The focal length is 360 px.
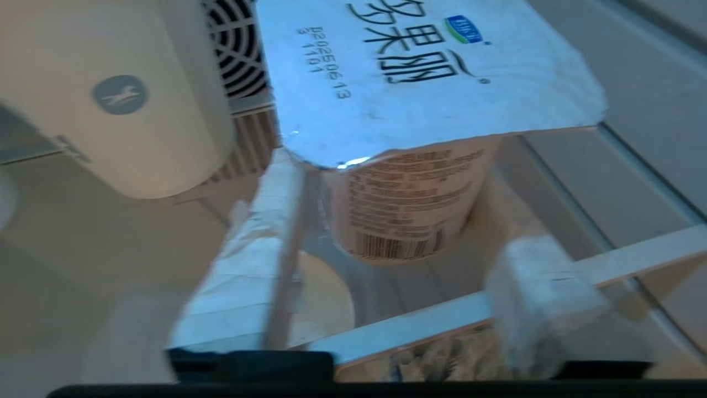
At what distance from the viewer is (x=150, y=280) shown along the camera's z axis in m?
0.255

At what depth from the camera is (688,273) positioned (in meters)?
0.110

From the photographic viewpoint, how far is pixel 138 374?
0.226 metres

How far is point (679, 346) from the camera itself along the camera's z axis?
120 millimetres

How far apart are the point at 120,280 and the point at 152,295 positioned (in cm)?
2.8

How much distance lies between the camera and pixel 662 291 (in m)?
0.120

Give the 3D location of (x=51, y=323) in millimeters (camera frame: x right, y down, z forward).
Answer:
(-195, 80, 232)

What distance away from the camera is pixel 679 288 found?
11.4 cm

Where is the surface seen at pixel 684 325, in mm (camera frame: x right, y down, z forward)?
(109, 41, 117)

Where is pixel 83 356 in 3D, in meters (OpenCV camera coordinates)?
(-0.175, 0.102, 0.232)

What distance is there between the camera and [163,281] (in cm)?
25.6

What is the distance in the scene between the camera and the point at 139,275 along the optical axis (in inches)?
10.13

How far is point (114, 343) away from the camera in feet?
0.775
